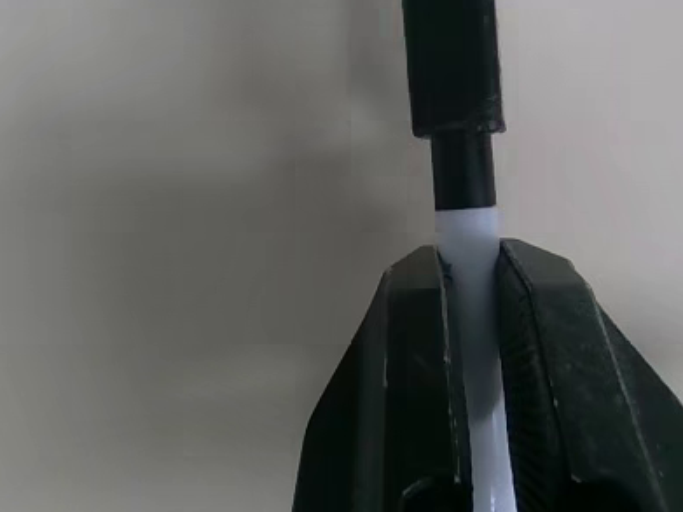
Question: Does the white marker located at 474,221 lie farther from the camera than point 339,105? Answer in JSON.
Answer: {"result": false}

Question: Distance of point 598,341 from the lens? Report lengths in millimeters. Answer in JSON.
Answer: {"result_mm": 68}

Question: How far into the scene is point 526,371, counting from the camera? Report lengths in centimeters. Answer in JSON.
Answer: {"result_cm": 6.9}

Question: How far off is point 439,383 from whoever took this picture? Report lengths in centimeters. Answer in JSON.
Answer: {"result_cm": 6.7}

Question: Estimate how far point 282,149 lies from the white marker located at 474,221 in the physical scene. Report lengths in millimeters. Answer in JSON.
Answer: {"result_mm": 45}

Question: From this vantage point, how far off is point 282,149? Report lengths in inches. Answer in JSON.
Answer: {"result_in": 4.8}

